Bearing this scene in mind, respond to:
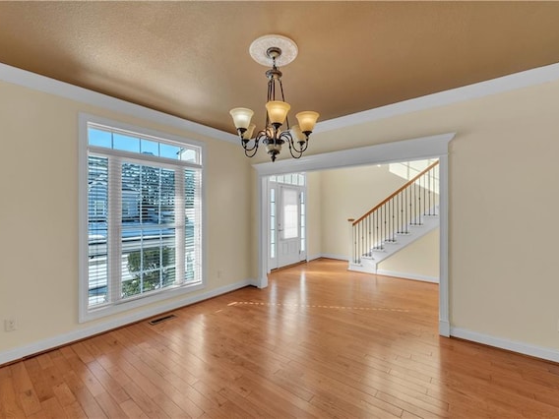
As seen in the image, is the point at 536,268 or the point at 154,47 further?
the point at 536,268

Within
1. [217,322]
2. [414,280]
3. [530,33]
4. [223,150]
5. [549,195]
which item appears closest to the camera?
[530,33]

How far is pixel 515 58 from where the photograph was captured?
7.81ft

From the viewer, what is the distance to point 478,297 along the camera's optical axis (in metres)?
2.90

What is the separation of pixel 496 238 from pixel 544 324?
86 cm

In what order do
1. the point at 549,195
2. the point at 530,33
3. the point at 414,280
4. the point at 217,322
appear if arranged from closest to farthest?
the point at 530,33, the point at 549,195, the point at 217,322, the point at 414,280

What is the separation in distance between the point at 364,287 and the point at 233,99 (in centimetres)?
386

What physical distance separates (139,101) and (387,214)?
5.31 m

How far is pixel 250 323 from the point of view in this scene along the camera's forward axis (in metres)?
3.35

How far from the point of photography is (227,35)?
1.99 meters

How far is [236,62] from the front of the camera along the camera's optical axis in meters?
2.36

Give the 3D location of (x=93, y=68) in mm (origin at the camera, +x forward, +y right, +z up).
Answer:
(2449, -1742, 1317)

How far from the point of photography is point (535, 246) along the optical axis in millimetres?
2613

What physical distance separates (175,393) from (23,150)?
2637 millimetres

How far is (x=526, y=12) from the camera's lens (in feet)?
5.96

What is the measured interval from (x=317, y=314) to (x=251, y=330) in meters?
0.99

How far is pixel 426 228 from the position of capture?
536 cm

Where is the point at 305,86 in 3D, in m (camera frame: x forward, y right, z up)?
(2.84, 0.27, 1.32)

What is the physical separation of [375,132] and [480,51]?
139 cm

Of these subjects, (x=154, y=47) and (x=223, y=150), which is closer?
(x=154, y=47)

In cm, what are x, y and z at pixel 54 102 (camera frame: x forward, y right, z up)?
(270, -232, 110)

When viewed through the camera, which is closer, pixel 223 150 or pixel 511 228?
pixel 511 228

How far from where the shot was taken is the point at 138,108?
3325 millimetres
